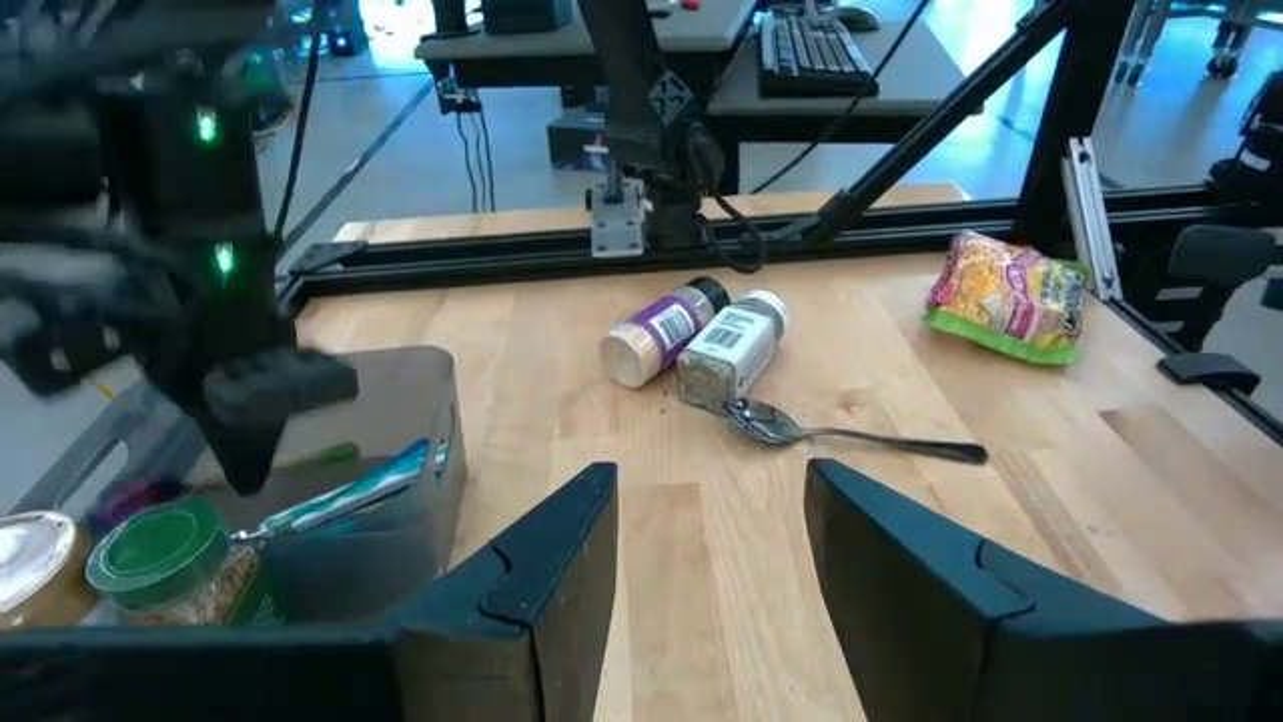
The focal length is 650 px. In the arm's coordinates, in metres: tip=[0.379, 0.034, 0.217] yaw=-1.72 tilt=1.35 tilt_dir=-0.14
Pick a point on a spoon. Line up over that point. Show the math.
Spoon: pixel (758, 420)
Spot straight below the gripper: below the picture
Offset right in the picture ≈ 0.053 m
Offset up in the picture ≈ 0.265 m
Picture right, in the arm's axes = (cos(yaw), sin(yaw)) = (cos(-1.72), sin(-1.72)) = (-0.149, -0.989)
Picture up, in the arm's axes = (-sin(yaw), cos(yaw)) = (0.989, -0.149)
Move = offset right × picture right + offset up × picture up = 0.053 × (-0.149, -0.989) + 0.265 × (0.989, -0.149) = (0.254, -0.092) m
Target = tip + move = (0.379, 0.034) + (0.254, -0.092) = (0.633, -0.058) m
Distance to move = √(0.254² + (-0.092)²) = 0.270 m
Lined up already (within 0.02 m)? 0.270 ≥ 0.02, so no
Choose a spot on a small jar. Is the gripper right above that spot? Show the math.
Small jar: pixel (728, 353)
Spot straight below the gripper: below the picture
Offset right in the picture ≈ 0.037 m
Offset up in the picture ≈ 0.299 m
Picture right, in the arm's axes = (cos(yaw), sin(yaw)) = (cos(-1.72), sin(-1.72)) = (-0.149, -0.989)
Picture up, in the arm's axes = (-sin(yaw), cos(yaw)) = (0.989, -0.149)
Move = offset right × picture right + offset up × picture up = 0.037 × (-0.149, -0.989) + 0.299 × (0.989, -0.149) = (0.290, -0.081) m
Target = tip + move = (0.379, 0.034) + (0.290, -0.081) = (0.669, -0.047) m
Distance to move = √(0.290² + (-0.081)²) = 0.301 m
Lined up (within 0.02 m)? 0.301 ≥ 0.02, so no
